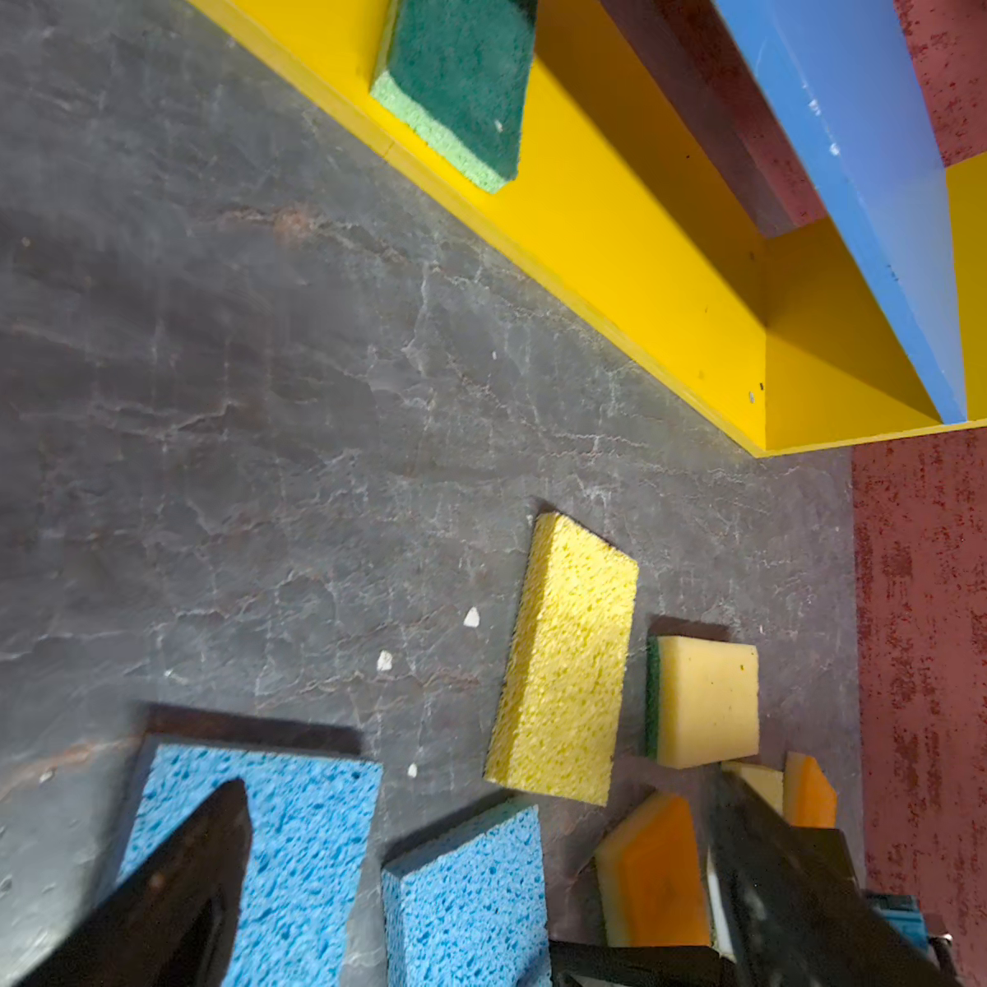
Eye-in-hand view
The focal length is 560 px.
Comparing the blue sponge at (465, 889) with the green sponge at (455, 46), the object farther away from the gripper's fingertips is the green sponge.
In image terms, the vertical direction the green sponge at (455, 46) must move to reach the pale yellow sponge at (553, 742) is down.
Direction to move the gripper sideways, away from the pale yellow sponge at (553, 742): left.
